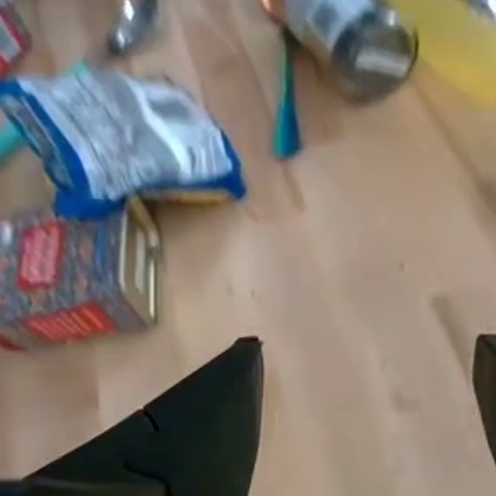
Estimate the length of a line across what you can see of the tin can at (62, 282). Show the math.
Physical size ≈ 6.4 cm
Opposite edges: (56, 216), (68, 340)
Size in pixels = √((68 - 56)² + (340 - 216)²) = 125 px
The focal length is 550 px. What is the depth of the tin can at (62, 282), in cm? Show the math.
Distance = focal length × physical size / size in pixels = 550 × 6.4 / 125 = 28.2 cm
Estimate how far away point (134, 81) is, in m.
0.341
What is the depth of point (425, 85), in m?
0.374
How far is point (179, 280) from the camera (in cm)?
30.9
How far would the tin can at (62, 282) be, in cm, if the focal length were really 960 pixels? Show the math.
Distance = focal length × physical size / size in pixels = 960 × 6.4 / 125 = 49.2 cm
